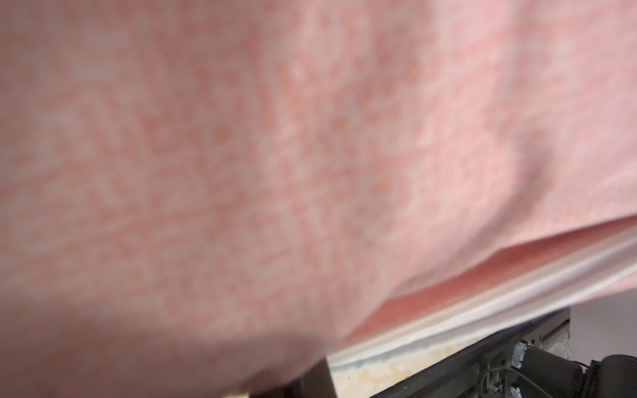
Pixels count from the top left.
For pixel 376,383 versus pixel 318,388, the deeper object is pixel 376,383.
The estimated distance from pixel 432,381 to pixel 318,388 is 11.3 in.
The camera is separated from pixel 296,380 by 2.7 in.
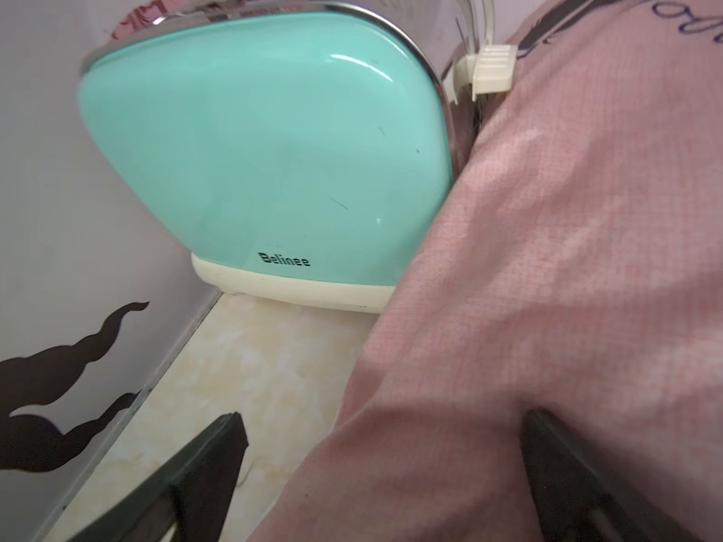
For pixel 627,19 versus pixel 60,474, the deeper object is pixel 60,474.
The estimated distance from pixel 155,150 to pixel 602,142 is 9.0 in.
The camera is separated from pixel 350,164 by 5.6 in.
